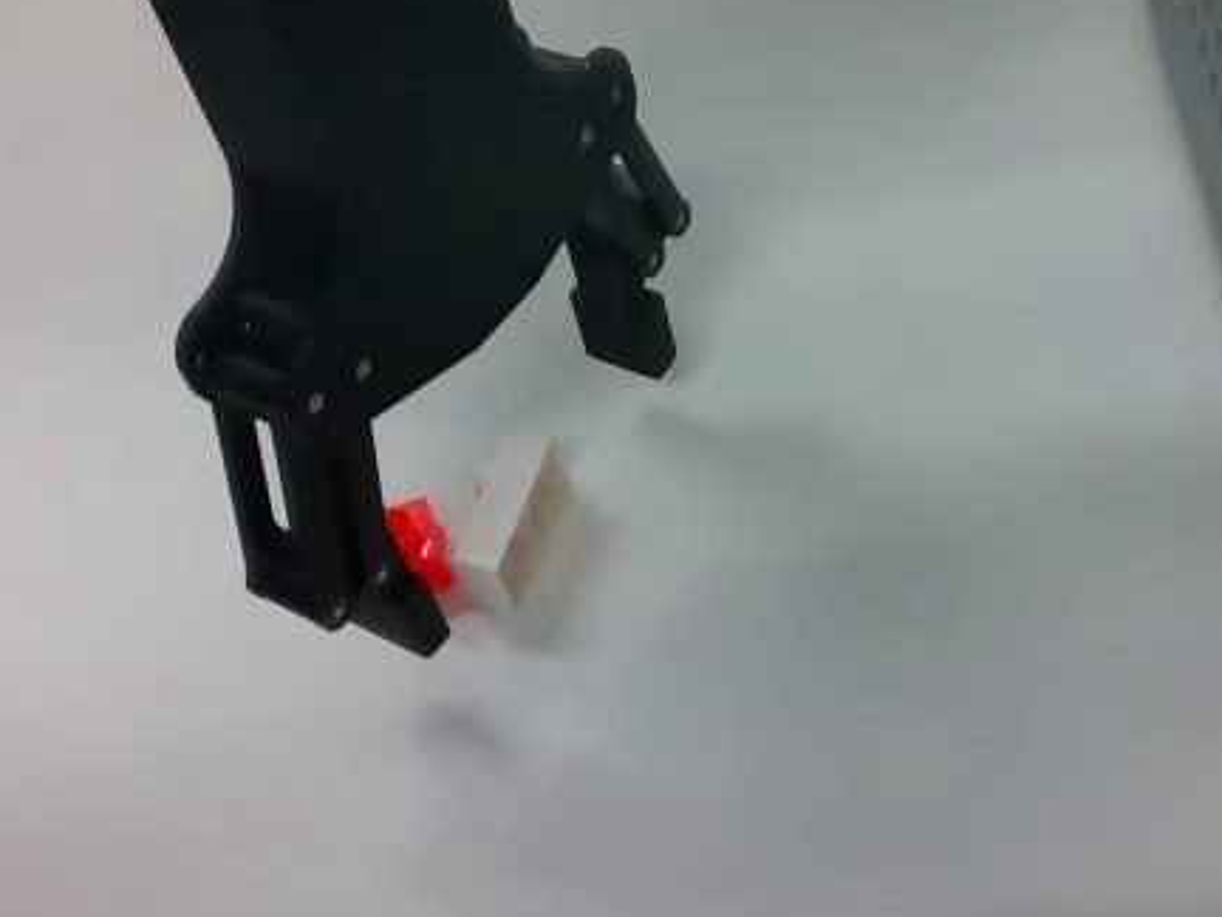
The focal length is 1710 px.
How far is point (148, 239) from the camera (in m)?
0.400
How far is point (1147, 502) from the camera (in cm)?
32.2
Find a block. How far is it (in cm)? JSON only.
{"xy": [428, 544], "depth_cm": 32.8}
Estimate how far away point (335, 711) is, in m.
0.317
